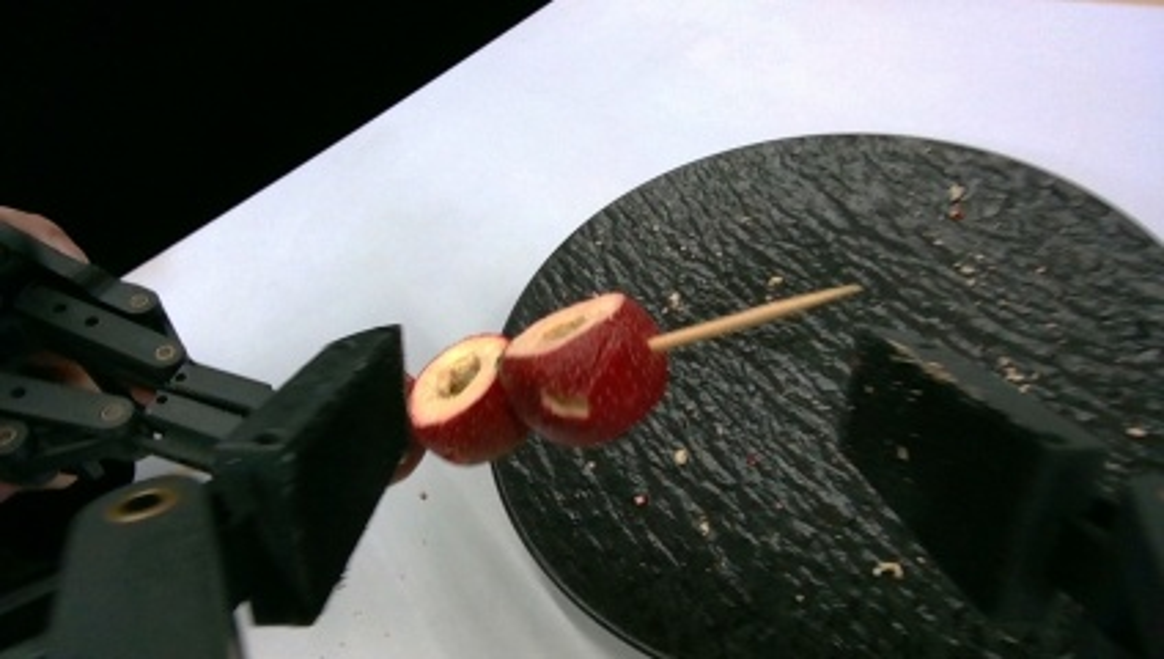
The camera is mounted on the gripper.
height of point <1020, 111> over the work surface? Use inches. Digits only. 0.0
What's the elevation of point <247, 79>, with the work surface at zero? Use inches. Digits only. 1.7
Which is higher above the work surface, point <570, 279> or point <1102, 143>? point <570, 279>
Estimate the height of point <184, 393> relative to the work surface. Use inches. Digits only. 3.4
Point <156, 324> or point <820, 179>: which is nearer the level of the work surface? point <820, 179>
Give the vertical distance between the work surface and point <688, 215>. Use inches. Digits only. 0.7
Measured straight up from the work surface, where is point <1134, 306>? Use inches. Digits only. 0.7
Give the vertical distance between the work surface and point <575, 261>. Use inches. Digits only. 0.9
